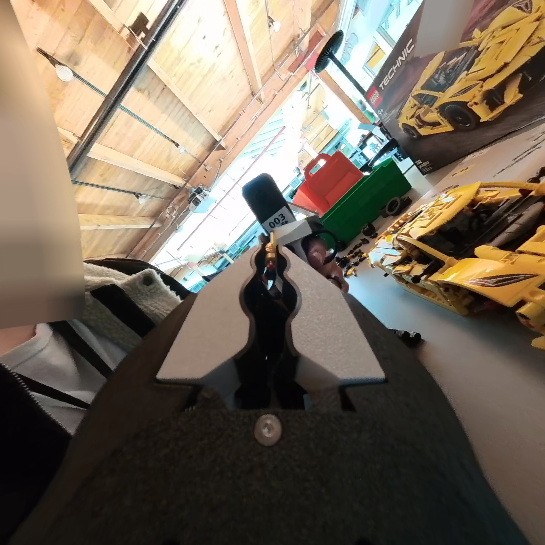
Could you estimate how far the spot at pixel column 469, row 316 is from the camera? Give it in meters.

approximately 0.19 metres

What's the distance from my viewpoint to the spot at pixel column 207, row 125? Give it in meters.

approximately 4.01 metres

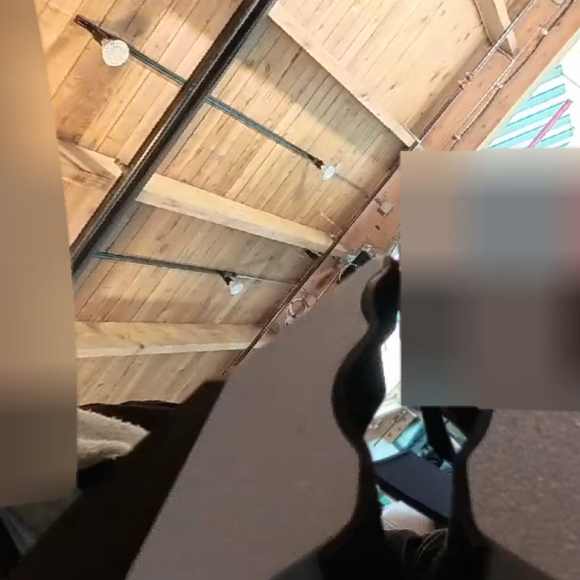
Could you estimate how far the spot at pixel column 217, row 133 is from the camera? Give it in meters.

approximately 4.16 metres

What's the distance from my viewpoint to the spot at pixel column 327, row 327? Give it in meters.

approximately 0.11 metres

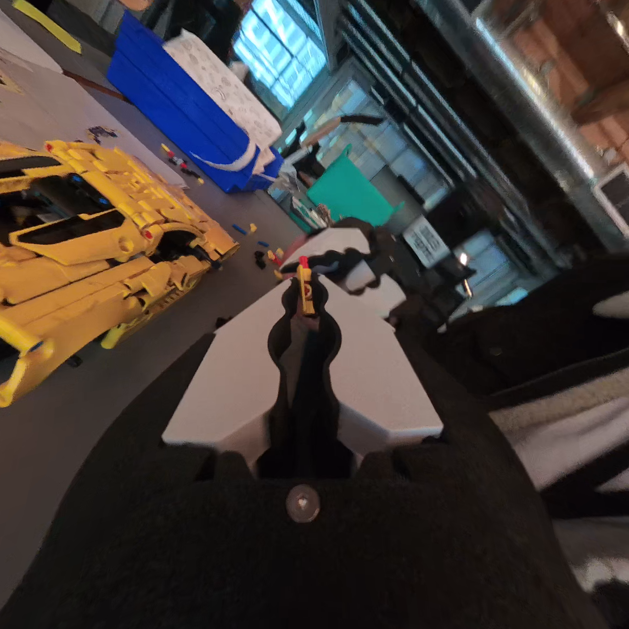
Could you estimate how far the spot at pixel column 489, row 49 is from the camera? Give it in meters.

approximately 2.67 metres

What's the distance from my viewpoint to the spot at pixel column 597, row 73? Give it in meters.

approximately 2.93 metres

